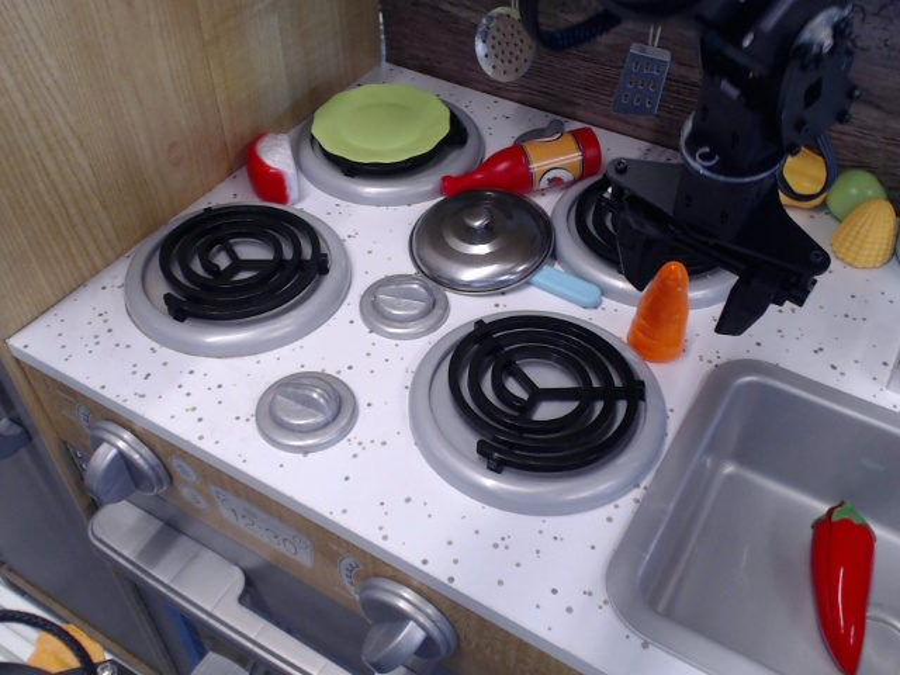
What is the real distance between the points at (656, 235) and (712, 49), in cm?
12.4
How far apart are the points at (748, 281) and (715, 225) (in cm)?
3.2
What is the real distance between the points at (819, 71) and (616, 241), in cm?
14.3
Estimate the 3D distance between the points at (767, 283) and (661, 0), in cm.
18.0
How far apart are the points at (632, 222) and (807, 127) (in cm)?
9.9
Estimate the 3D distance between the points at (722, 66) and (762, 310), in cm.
11.9
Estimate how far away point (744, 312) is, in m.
0.39
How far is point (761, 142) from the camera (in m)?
0.31
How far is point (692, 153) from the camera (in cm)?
32.6
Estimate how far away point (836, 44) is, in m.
0.27
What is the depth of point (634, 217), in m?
0.39
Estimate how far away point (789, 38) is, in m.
0.26
